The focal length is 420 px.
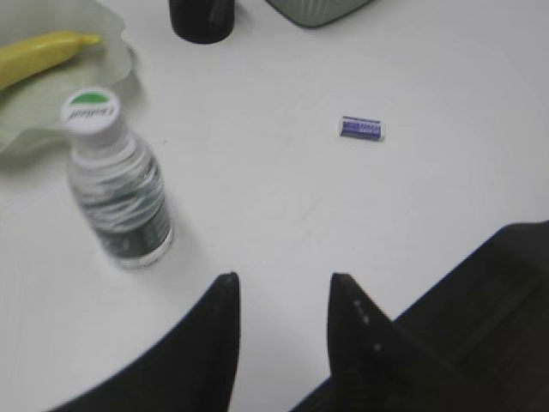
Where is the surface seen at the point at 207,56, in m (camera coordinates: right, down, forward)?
(-0.079, -0.155, 0.493)

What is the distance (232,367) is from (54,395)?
0.900ft

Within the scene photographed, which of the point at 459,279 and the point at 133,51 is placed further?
the point at 133,51

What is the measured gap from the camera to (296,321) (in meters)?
0.355

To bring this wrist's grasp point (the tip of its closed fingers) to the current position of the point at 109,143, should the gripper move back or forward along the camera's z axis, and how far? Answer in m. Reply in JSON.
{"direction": "forward", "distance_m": 0.110}

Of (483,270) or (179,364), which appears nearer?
(179,364)

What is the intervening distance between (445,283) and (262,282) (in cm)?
16.7

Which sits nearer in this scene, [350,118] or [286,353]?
[286,353]

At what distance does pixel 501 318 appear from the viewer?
15.05 inches

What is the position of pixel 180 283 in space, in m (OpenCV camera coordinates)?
(-0.080, 0.080, 0.359)

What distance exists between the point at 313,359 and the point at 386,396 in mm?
296

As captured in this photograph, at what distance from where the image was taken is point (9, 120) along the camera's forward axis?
417mm

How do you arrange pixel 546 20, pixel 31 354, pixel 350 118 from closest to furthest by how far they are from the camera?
pixel 31 354 < pixel 350 118 < pixel 546 20

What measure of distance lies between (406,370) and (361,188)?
1.186 ft

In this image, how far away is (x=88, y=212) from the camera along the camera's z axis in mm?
260

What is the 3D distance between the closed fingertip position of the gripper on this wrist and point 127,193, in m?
0.168

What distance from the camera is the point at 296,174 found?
1.397 feet

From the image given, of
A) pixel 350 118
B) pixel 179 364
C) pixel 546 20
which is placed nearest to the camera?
pixel 179 364

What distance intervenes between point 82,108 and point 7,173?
0.214 meters

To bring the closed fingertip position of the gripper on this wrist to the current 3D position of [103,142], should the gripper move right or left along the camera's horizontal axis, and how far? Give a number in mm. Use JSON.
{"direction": "left", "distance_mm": 95}

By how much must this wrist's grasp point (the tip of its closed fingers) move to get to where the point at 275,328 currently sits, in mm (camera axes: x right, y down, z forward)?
(-2, 83, 230)

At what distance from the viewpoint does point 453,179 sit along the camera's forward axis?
444 mm

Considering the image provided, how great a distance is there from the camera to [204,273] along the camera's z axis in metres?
0.366

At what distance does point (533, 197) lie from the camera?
17.48 inches

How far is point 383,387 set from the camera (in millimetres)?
68

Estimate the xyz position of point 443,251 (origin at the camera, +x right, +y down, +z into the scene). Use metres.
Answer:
(0.159, 0.059, 0.402)

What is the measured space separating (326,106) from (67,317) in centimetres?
32.5
